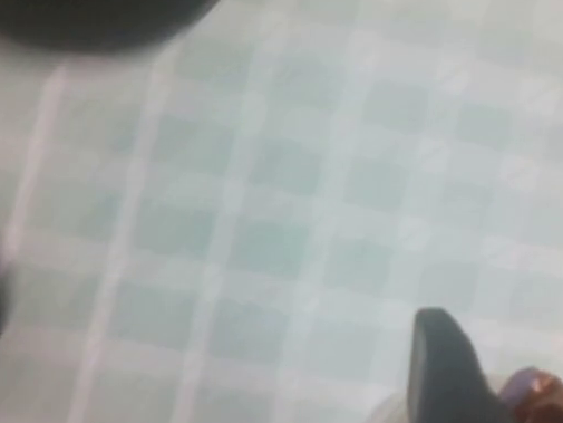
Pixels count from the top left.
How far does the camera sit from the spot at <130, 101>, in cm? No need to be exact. 34
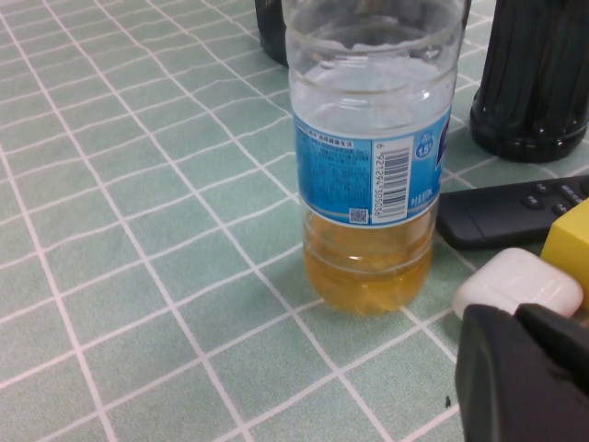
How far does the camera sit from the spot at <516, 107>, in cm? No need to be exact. 34
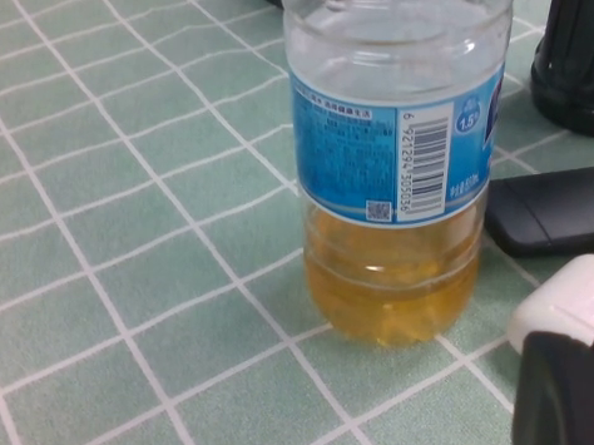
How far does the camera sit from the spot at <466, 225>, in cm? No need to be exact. 24
